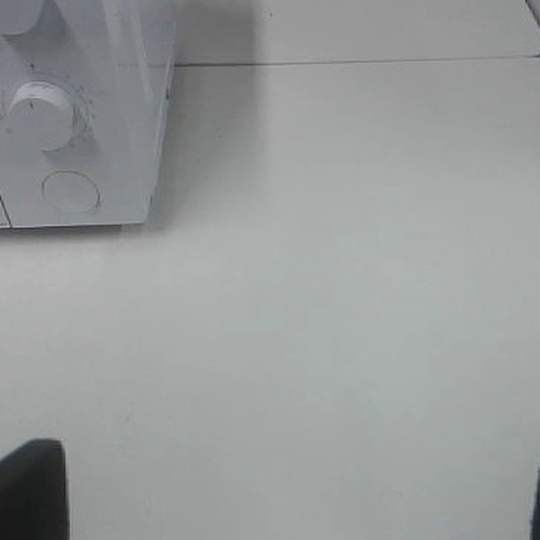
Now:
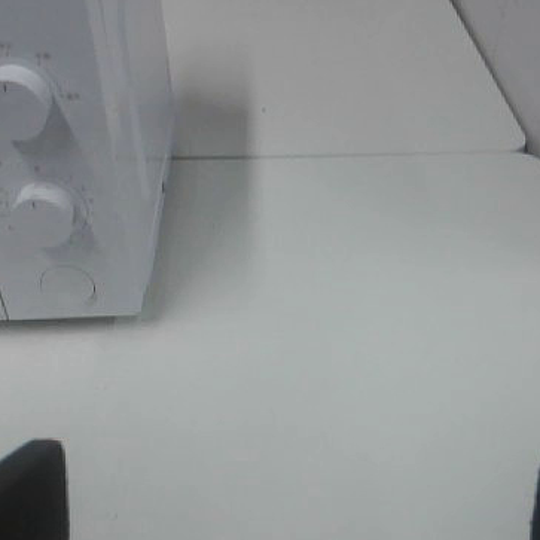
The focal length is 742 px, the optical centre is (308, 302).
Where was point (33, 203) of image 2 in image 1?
[30, 103]
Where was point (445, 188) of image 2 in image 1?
[462, 94]
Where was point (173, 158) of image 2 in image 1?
[177, 65]
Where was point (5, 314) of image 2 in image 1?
[8, 222]
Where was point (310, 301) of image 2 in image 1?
[319, 211]
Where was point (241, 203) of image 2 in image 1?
[249, 110]
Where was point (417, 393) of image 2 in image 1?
[428, 303]
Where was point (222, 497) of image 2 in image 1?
[230, 405]
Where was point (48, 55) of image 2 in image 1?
out of view
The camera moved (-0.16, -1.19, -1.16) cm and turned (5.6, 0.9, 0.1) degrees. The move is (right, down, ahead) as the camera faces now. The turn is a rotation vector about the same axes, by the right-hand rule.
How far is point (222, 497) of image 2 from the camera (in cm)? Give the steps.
In image 1: (230, 405)
Lens distortion: small
With the camera's turn undone = (230, 405) rotated by (-5.6, -0.9, -0.1) degrees = (217, 481)
Parallax in y = 481 − 497 = -16 px
Pixels from centre = 481 − 302 = 179 px
Depth = (focal length × move down − pixels from centre × move ahead) / parallax = (742 × (-1.19) − 179 × (-1.16)) / (-16) = (-882.98 − (-207.64)) / (-16) = -675.34 / (-16) = 42.2 cm
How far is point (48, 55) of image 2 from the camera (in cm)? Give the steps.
In image 1: out of view, so can't triangulate
Depth by eye ≈ 40.4 cm
